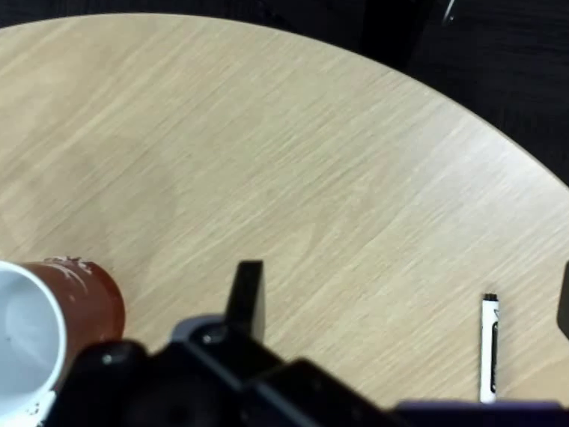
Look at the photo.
From where the picture was taken, the marker at [489, 349] is about 14.6 inches away.
The spot at pixel [394, 82] has a depth from the camera of 15.8 inches.
The distance from the camera to the spot at pixel [314, 373] is 3.7 inches.
The distance from the camera to the spot at pixel [259, 141] is 16.0 inches.
In this image, the depth of the spot at pixel [7, 191] is roughly 16.5 inches.
The direct distance between the marker at [489, 349] and the spot at pixel [259, 141] works out to 8.6 inches.
The spot at pixel [1, 236] is at a depth of 16.4 inches.
